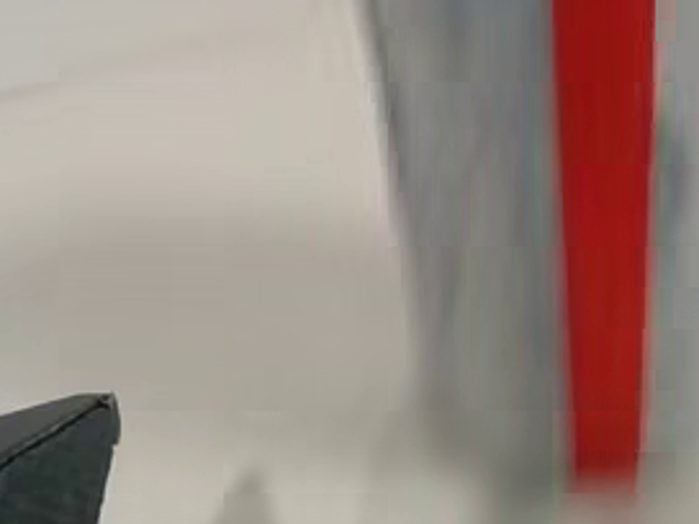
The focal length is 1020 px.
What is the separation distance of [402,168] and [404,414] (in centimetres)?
4.7

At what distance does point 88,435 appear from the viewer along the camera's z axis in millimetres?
94

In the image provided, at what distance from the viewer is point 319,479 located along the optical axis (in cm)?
14.8

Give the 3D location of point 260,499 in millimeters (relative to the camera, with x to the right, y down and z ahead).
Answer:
(-13, 35, 147)

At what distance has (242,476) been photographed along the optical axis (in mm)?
151

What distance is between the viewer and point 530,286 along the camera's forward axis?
0.115m

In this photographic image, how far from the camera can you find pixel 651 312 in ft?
0.382

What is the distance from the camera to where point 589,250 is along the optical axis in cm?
10.9

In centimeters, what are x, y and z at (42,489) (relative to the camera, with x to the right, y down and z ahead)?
(-2.5, 1.8, 8.2)

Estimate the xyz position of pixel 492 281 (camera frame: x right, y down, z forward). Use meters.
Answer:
(0.017, 0.002, 0.117)

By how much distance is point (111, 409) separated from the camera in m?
0.101

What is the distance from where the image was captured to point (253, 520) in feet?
0.476

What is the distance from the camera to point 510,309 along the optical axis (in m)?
0.119
